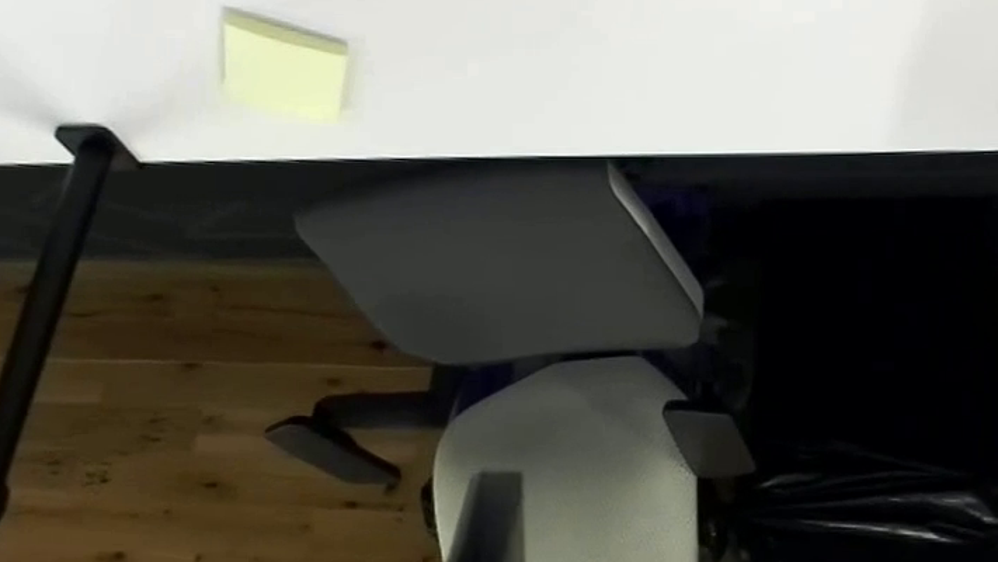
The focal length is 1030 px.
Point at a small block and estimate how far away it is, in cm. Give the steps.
Pixel: (281, 59)
Opposite edges: (221, 52), (343, 86)
Apparent size = sqrt((343 - 221)^2 + (86 - 52)^2) = 127 px
True size: about 8.3 cm
Depth = focal length * true size / apparent size = 1030 * 8.3 / 127 = 67.3 cm
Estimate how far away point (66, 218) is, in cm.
80.0
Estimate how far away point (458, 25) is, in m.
0.66
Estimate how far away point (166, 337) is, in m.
2.68
